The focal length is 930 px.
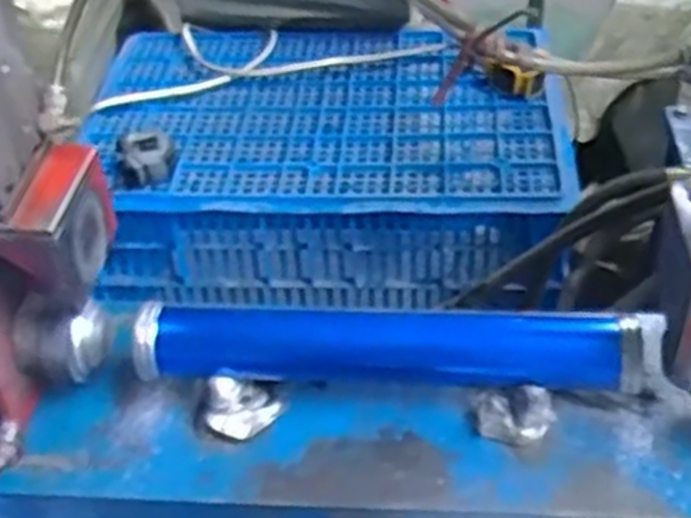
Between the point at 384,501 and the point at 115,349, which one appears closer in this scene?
the point at 384,501

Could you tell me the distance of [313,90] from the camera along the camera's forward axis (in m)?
1.275

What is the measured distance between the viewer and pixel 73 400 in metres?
0.714

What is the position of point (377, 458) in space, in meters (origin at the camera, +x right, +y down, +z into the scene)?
(0.023, 0.141, 0.661)

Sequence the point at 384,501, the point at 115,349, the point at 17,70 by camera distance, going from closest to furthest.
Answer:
the point at 17,70
the point at 384,501
the point at 115,349

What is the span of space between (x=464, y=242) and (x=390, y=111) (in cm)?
23.0

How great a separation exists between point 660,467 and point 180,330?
0.352m

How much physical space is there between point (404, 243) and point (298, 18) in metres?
0.459

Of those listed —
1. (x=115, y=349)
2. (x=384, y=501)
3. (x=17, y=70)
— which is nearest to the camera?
(x=17, y=70)

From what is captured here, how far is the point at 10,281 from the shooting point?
65.7 centimetres

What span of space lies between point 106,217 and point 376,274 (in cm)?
53.8

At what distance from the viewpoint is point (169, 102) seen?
1.266m

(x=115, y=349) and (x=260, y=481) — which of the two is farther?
(x=115, y=349)

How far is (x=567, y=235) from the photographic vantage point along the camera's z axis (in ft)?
3.014

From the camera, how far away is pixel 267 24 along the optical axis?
1.386 m

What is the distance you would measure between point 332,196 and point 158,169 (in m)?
0.215

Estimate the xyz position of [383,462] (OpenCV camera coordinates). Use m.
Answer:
(0.027, 0.144, 0.659)

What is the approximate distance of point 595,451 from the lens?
2.157 ft

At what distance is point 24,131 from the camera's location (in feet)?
1.910

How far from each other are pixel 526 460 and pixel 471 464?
40 mm

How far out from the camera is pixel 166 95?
1.281 m

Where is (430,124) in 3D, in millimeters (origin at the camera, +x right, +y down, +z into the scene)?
(110, -172, 1196)

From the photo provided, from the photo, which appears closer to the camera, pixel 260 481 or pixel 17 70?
pixel 17 70
